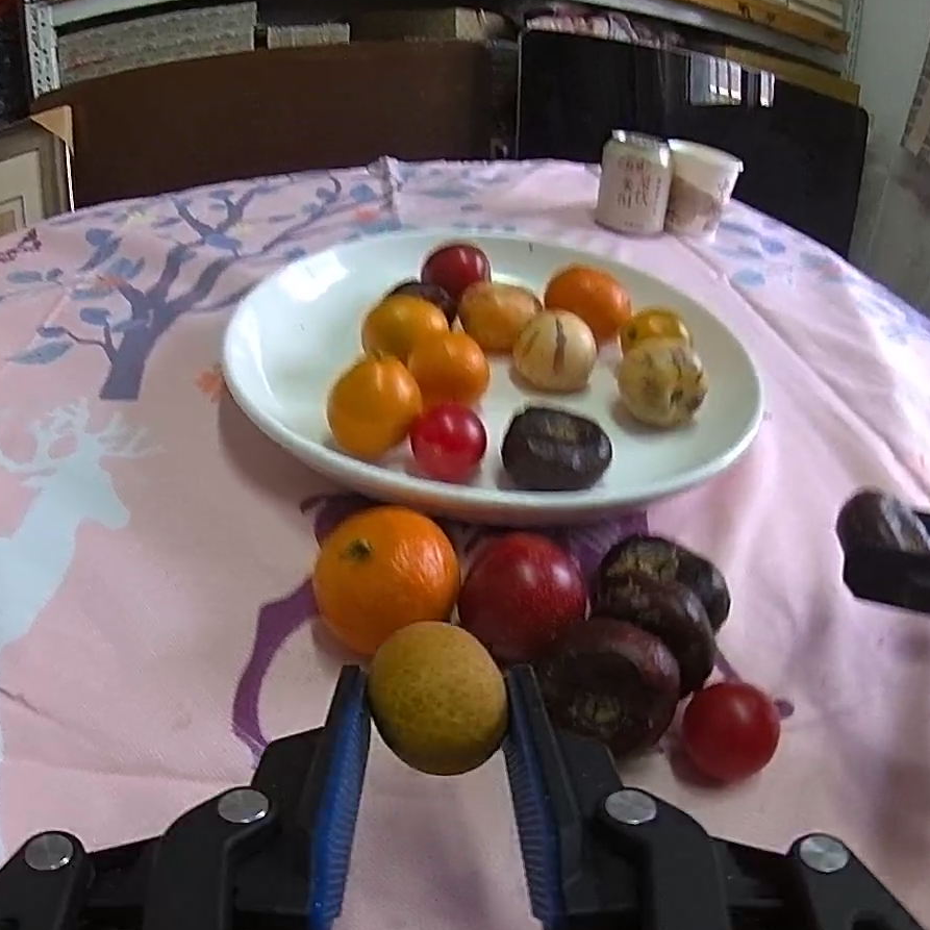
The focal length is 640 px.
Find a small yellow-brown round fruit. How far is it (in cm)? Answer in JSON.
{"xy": [436, 695], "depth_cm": 10.8}
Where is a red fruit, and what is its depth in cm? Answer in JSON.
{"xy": [523, 592], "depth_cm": 18.1}
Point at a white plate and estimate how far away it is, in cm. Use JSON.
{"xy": [287, 353], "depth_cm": 30.5}
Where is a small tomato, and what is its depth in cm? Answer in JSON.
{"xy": [729, 728], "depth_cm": 15.5}
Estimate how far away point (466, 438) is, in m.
0.24
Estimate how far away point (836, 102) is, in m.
1.07
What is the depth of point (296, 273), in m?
0.33
